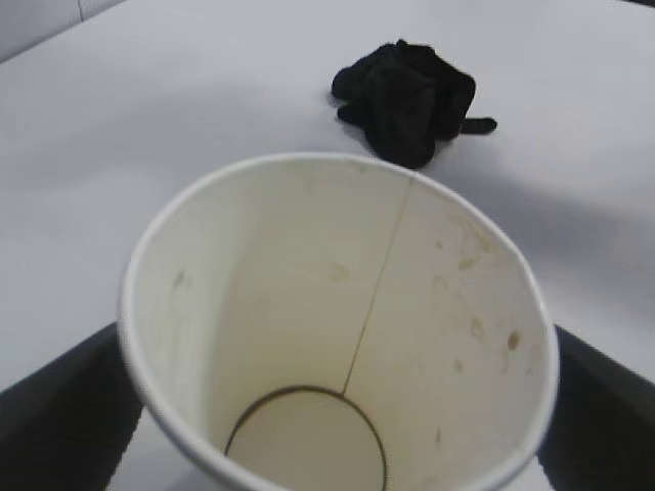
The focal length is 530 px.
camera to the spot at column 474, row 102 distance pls About 35.1 cm from the camera.
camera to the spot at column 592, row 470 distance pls About 9.3 cm from the camera.
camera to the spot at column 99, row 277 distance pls About 23.5 cm from the camera.
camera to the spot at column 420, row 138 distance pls About 29.2 cm from the camera.
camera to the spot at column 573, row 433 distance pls About 9.9 cm from the camera.
